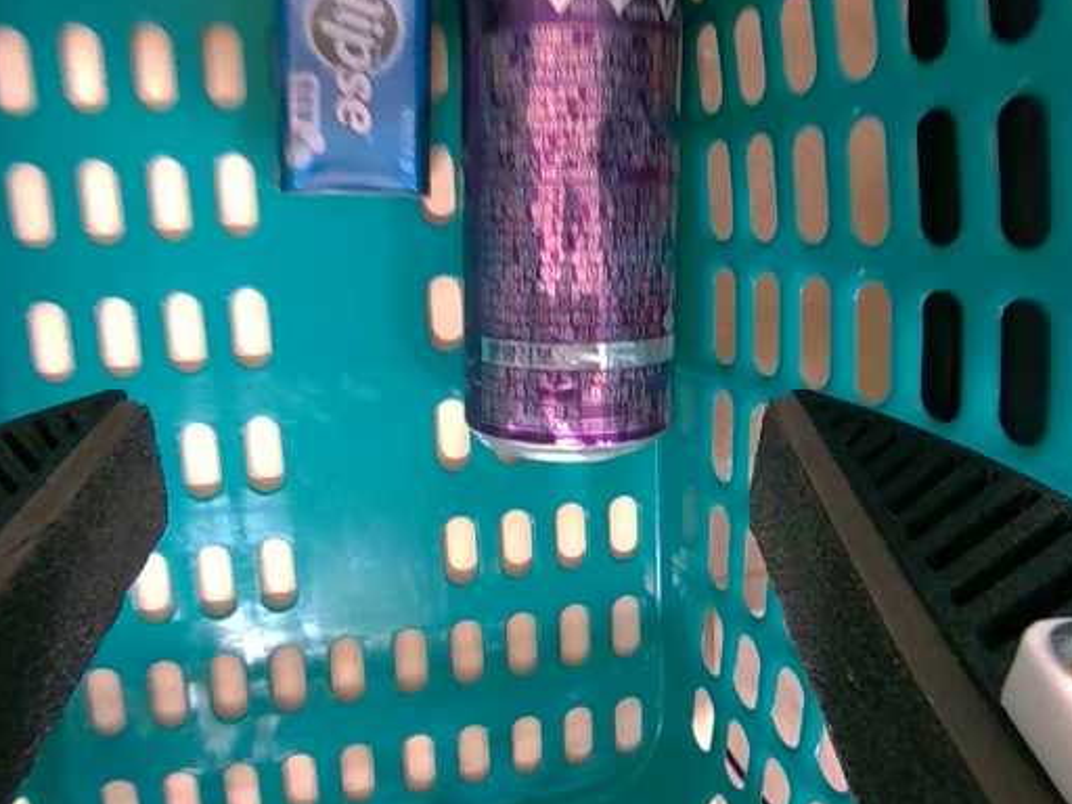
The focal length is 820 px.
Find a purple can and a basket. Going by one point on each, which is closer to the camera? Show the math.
Purple can: at (572, 231), depth: about 19.6 cm
Basket: at (350, 283), depth: about 24.0 cm
Depths: 19.6 < 24.0
Answer: purple can
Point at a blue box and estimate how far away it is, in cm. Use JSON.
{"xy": [354, 42], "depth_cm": 20.9}
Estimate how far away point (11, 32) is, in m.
0.213
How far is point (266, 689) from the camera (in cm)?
25.2
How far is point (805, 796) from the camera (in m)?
0.210
